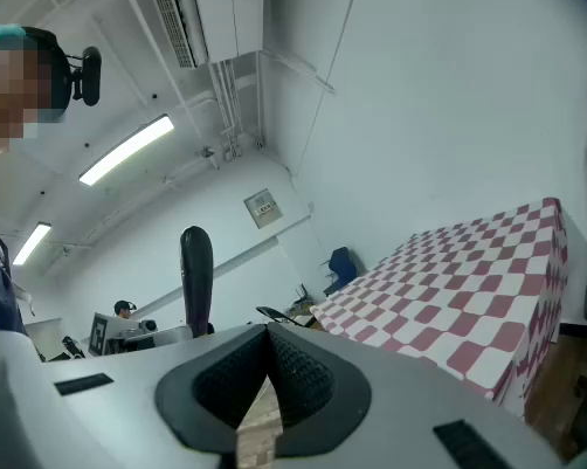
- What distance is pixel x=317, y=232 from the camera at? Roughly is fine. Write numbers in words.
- two hundred eighty-nine centimetres
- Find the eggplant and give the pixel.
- x=198, y=276
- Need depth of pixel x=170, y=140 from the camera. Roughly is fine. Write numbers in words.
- one hundred ninety-four centimetres
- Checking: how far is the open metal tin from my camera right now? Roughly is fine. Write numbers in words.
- open metal tin not visible
